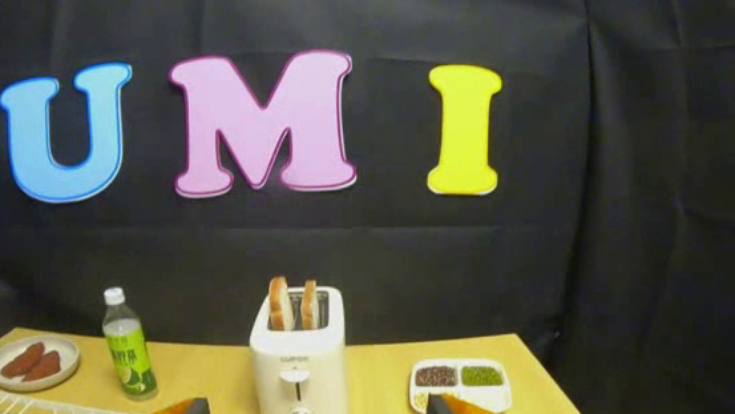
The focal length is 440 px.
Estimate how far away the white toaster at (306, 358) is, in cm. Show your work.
Real size ≈ 11.5 cm
Edges: (253, 360), (345, 357)
Size in pixels = √((345 − 253)² + (360 − 357)²) = 92 px
Depth = focal length × real size ÷ size in pixels = 440 × 11.5 ÷ 92 = 55.0 cm
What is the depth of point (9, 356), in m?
0.69
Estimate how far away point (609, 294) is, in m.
0.83
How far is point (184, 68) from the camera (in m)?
0.76
